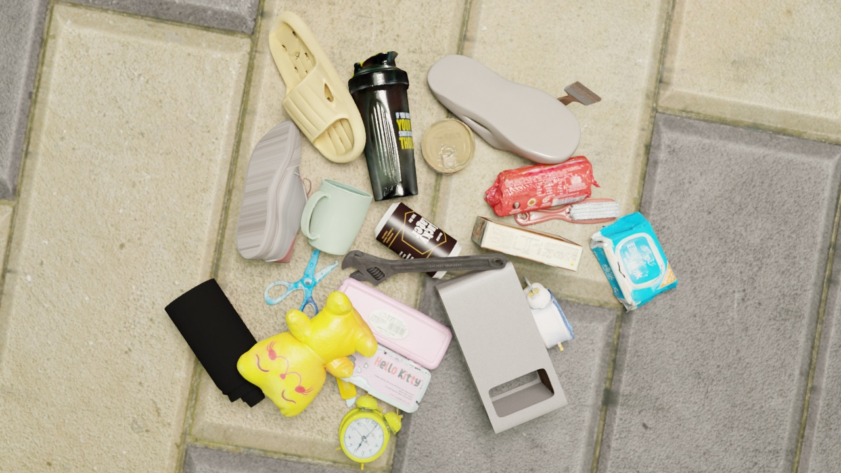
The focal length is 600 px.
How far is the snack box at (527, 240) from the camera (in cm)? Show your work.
Endpoints: (472, 230), (580, 258)
Physical size ~ 17.0 cm
Apparent size = sqrt((580 - 472)**2 + (258 - 230)**2) = 112 px
Depth = focal length * physical size / apparent size = 600 * 17.0 / 112 = 91.1 cm
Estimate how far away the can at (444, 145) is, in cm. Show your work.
Endpoints: (447, 118), (447, 174)
Physical size ~ 8.9 cm
Apparent size = 174 - 118 = 56 px
Depth = focal length * physical size / apparent size = 600 * 8.9 / 56 = 95.4 cm
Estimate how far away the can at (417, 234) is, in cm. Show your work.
Endpoints: (389, 207), (457, 256)
Physical size ~ 13.2 cm
Apparent size = sqrt((457 - 389)**2 + (256 - 207)**2) = 84 px
Depth = focal length * physical size / apparent size = 600 * 13.2 / 84 = 94.3 cm
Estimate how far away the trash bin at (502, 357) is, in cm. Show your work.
Endpoints: (472, 272), (531, 420)
Physical size ~ 24.6 cm
Apparent size = sqrt((531 - 472)**2 + (420 - 272)**2) = 159 px
Depth = focal length * physical size / apparent size = 600 * 24.6 / 159 = 92.8 cm
